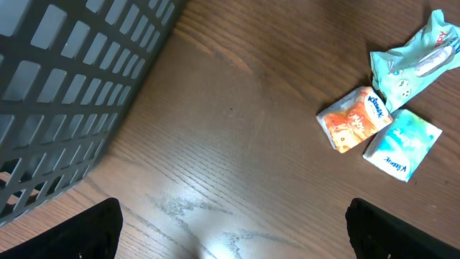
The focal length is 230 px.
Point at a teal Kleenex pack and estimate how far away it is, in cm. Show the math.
Location: (401, 144)
Edges: (383, 170), (419, 118)
Apparent span = sqrt((419 - 383)**2 + (170 - 118)**2) = 63 px
True span ~ 7.4 cm
Depth = focal length * true span / apparent span = 230 * 7.4 / 63 = 27.0 cm
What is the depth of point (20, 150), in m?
0.162
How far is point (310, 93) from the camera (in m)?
0.308
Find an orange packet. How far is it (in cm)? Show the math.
Location: (355, 118)
Edges: (328, 134), (382, 100)
Apparent span = sqrt((382 - 328)**2 + (134 - 100)**2) = 64 px
True span ~ 7.4 cm
Depth = focal length * true span / apparent span = 230 * 7.4 / 64 = 26.6 cm
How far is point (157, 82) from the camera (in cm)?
32.0
